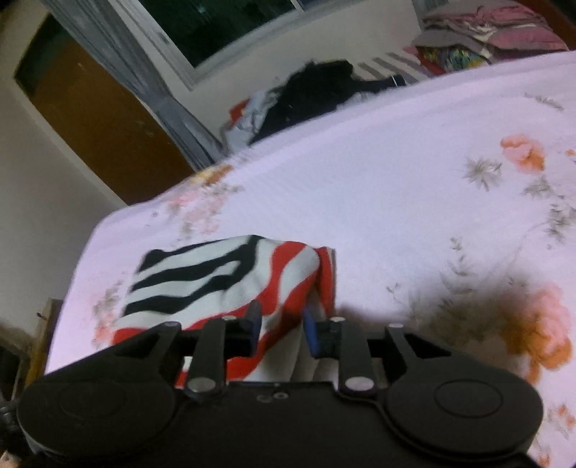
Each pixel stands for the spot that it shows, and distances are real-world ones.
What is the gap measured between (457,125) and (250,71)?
5.106 feet

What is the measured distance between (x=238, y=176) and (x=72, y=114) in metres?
2.134

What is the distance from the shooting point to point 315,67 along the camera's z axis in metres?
1.008

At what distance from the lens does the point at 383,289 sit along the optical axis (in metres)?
0.188

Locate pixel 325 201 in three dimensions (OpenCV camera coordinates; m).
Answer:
(0.044, -0.045, 0.269)

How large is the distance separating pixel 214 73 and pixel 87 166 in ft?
4.610

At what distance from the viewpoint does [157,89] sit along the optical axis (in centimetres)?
136.0

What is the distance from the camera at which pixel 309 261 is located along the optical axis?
0.197m

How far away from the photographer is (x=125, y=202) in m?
2.127

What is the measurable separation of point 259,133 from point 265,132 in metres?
0.031

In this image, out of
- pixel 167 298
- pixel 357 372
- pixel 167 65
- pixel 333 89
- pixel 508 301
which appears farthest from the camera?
pixel 167 65

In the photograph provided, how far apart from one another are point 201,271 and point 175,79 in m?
1.742

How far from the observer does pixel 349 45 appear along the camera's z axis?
4.098 feet

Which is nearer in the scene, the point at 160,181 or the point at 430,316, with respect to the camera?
the point at 430,316

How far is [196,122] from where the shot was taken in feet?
5.153

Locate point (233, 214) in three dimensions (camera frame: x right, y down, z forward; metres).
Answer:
(-0.063, -0.039, 0.334)

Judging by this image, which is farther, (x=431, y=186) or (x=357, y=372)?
(x=431, y=186)

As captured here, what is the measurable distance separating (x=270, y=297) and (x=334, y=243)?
8.7 cm

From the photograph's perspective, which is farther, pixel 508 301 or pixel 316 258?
pixel 316 258

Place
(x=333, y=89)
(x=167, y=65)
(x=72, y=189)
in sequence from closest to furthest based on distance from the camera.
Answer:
(x=333, y=89) → (x=167, y=65) → (x=72, y=189)

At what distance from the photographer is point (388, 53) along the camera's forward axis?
1.216 meters

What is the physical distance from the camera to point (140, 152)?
1.770 m

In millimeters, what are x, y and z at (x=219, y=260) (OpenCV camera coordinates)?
(-57, 14, 239)
